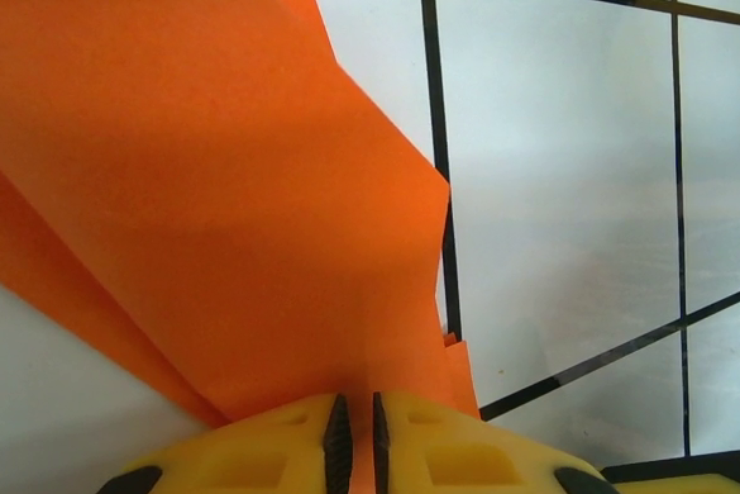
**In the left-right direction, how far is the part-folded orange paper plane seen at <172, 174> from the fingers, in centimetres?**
left by 2.6 cm

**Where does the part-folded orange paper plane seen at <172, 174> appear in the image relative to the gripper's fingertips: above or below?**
above

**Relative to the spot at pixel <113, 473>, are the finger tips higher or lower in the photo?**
higher

